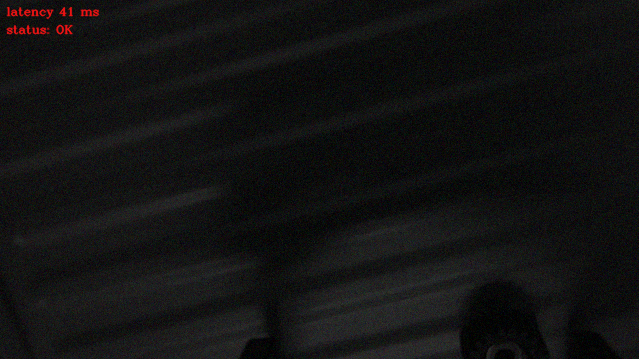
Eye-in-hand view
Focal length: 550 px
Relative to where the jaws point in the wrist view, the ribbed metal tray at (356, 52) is 0.086 m up.
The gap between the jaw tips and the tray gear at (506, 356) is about 0.029 m.
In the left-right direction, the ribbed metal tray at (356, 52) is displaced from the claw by 0.018 m to the left.
